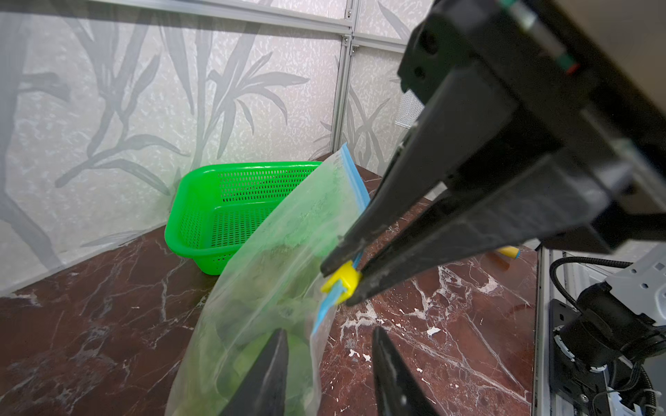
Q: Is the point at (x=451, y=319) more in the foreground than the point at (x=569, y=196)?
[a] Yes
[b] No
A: b
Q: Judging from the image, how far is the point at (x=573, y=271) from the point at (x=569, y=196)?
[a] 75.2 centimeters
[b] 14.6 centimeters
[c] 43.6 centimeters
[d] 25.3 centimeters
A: a
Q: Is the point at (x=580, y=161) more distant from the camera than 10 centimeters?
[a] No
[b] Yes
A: a
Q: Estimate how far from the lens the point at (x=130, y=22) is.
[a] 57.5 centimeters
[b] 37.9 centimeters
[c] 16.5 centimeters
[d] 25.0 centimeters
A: b
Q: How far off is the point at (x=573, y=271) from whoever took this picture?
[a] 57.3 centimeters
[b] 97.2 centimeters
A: a
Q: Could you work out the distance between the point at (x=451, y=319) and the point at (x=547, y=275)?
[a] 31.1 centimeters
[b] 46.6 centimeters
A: a
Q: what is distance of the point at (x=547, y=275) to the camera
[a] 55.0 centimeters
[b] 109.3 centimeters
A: a
